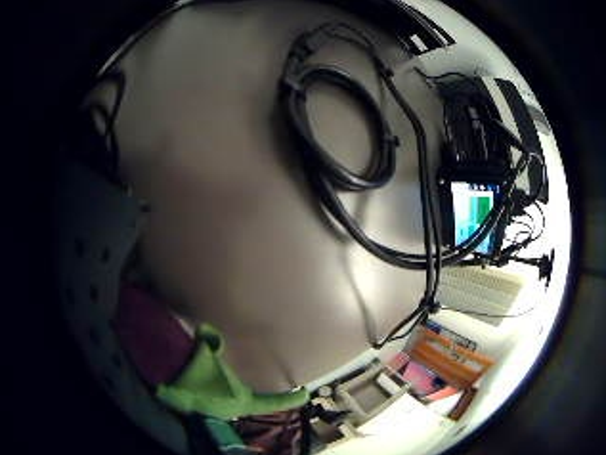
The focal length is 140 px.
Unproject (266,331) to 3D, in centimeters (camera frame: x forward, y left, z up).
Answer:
(8.0, 2.4, -6.8)

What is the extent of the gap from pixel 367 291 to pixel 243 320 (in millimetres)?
97

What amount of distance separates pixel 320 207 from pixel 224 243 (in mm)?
58

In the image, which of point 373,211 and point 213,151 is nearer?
point 213,151

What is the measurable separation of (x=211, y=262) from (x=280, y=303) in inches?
1.81

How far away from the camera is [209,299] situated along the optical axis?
0.217 ft

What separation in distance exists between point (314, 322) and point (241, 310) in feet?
0.169

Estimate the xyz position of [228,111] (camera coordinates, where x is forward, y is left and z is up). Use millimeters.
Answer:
(60, 42, 64)

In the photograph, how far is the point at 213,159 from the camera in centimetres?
6.1

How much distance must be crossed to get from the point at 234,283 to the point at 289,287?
32mm

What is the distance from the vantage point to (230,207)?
0.068 meters

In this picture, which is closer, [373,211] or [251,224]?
[251,224]

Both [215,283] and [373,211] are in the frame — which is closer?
[215,283]

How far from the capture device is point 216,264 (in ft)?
0.220

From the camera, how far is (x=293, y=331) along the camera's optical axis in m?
0.087

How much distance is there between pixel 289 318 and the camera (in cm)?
8.6

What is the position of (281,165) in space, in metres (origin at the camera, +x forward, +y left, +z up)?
(0.075, 0.012, 0.034)

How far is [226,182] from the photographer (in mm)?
66

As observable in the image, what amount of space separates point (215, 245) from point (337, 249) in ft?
0.239

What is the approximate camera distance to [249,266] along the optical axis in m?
0.074

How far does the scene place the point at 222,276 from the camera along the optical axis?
6.8 cm
